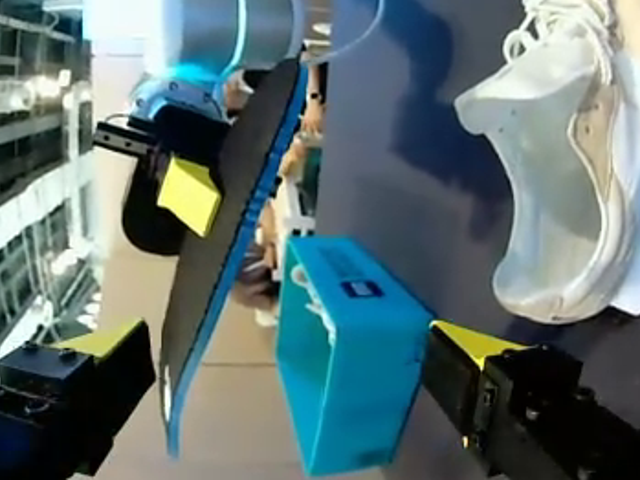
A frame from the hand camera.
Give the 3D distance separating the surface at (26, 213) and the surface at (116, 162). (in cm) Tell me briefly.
The estimated distance from the surface at (116, 162) to the surface at (26, 213) is 422.1 cm.

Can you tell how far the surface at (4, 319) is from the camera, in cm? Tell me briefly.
The camera is separated from the surface at (4, 319) by 436.7 cm.

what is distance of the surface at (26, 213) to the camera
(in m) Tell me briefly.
The distance between the lens and the surface at (26, 213) is 4.880 m.

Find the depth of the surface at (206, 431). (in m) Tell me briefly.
The surface at (206, 431) lies at roughly 1.959 m from the camera.

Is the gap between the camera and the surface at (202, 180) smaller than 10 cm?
no

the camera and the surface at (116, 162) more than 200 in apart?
no

